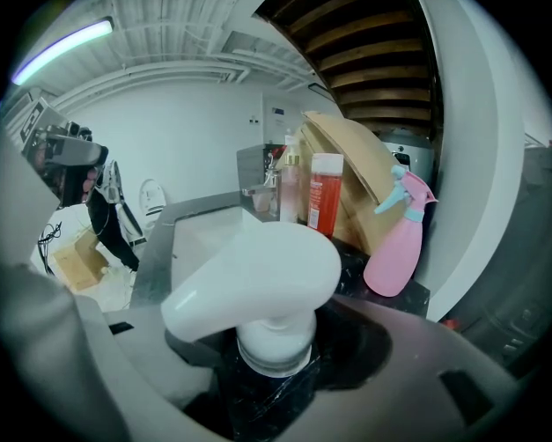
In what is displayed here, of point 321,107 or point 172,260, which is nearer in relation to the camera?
point 172,260

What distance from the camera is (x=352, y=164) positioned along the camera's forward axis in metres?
0.23

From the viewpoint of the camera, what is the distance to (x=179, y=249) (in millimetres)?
344

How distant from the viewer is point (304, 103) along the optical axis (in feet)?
8.52

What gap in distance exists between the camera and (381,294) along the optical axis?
18.0 centimetres

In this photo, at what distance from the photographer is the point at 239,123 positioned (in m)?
2.05

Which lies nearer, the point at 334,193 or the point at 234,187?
the point at 334,193

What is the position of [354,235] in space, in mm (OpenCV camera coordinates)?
(202, 37, 311)

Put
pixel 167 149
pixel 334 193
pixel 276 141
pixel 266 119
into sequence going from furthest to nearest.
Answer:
pixel 276 141, pixel 266 119, pixel 167 149, pixel 334 193

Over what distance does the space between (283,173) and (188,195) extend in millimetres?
2226

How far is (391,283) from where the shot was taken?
168mm

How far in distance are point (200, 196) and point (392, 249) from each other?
2.50 meters

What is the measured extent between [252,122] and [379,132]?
2.24 metres

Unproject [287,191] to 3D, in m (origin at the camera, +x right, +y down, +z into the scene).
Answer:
(0.031, -0.081, 0.359)

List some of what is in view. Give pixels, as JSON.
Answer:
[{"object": "white pump bottle", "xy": [261, 287]}]

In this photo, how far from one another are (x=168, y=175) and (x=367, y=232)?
247.7cm

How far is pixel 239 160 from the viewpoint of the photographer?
1.14m

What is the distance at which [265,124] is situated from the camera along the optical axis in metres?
2.33
